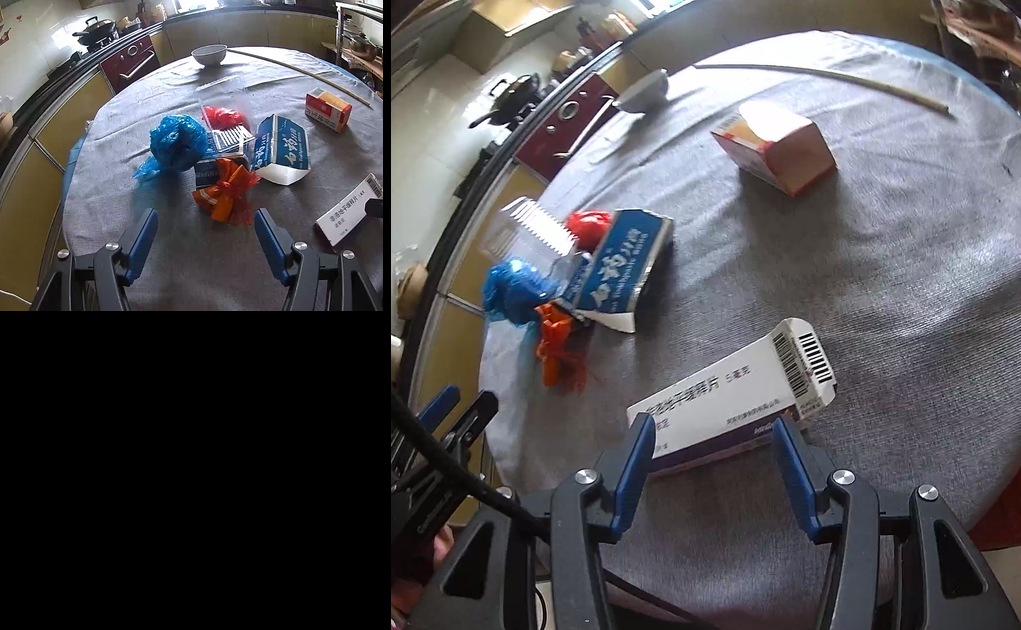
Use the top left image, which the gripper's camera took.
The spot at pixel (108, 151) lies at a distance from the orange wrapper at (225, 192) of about 0.281 meters.
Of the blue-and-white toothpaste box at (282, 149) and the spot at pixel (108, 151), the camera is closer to the blue-and-white toothpaste box at (282, 149).
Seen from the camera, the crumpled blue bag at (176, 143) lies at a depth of 0.191 meters.
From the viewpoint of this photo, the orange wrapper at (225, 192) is 0.192 meters away.
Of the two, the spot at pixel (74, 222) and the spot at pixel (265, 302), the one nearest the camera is the spot at pixel (265, 302).
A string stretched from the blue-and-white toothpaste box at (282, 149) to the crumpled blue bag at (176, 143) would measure 0.123 meters.
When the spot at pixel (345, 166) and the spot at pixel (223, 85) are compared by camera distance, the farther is the spot at pixel (223, 85).
